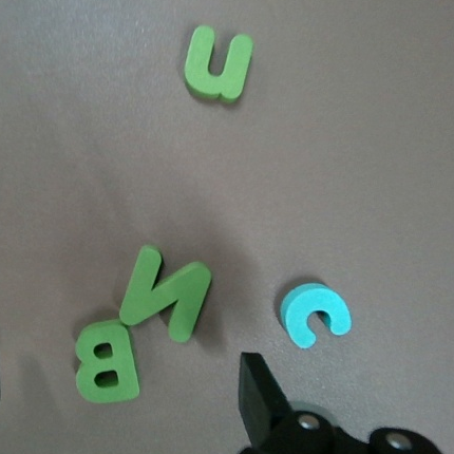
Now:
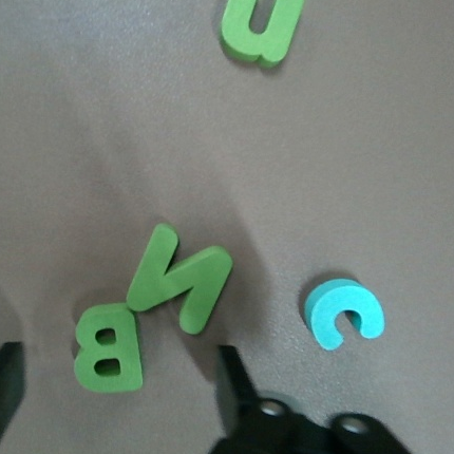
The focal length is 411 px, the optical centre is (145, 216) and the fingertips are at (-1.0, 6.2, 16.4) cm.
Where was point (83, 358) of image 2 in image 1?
[84, 372]
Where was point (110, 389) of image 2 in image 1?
[110, 399]
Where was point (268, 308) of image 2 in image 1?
[248, 314]
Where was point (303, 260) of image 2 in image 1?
[275, 268]
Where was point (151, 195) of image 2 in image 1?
[135, 221]
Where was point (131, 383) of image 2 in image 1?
[129, 392]
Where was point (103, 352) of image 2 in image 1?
[102, 365]
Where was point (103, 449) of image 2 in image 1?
out of view
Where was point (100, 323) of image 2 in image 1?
[97, 339]
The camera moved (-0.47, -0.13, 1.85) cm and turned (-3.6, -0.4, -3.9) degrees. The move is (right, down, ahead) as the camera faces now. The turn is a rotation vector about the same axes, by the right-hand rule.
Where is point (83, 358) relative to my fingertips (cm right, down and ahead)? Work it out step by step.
Match in image 1: (84, 372)
Lens distortion: small
Corrected for the turn = (84, 372) rotated by (3.6, 0.4, 3.9) degrees = (79, 339)
Parallax in y = 339 - 358 = -19 px
Pixels from centre = 339 - 216 = 123 px
Depth = (focal length * move down - pixels from centre * move ahead) / parallax = (411 * (-0.13) - 123 * 1.85) / (-19) = (-53.43 - 227.55) / (-19) = -280.98 / (-19) = 14.8 cm
Right of the camera = (x - centre x) * depth / focal length = (83 - 145) * 14.8 / 411 = -2.2 cm
Down from the camera = (y - centre y) * depth / focal length = (358 - 216) * 14.8 / 411 = 5.1 cm
Offset = (right, down, depth) - fingertips = (-2.2, 5.1, 14.8) - (-1.0, 6.2, 16.4) = (-1.2, -1.1, -1.6) cm
Between the fingers? maybe
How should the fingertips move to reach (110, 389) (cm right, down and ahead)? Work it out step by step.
Match in image 1: (110, 399)
Lens distortion: small
Corrected for the turn = (110, 399) rotated by (3.6, 0.4, 3.9) degrees = (103, 366)
Parallax in y = 366 - 389 = -23 px
Pixels from centre = 366 - 216 = 150 px
Depth = (focal length * move down - pixels from centre * move ahead) / parallax = (411 * (-0.13) - 150 * 1.85) / (-23) = (-53.43 - 277.5) / (-23) = -330.93 / (-23) = 14.4 cm
Right of the camera = (x - centre x) * depth / focal length = (110 - 145) * 14.4 / 411 = -1.2 cm
Down from the camera = (y - centre y) * depth / focal length = (389 - 216) * 14.4 / 411 = 6.1 cm
Offset = (right, down, depth) - fingertips = (-1.2, 6.1, 14.4) - (-1.0, 6.2, 16.4) = (-0.2, -0.1, -2.0) cm
Between the fingers? yes
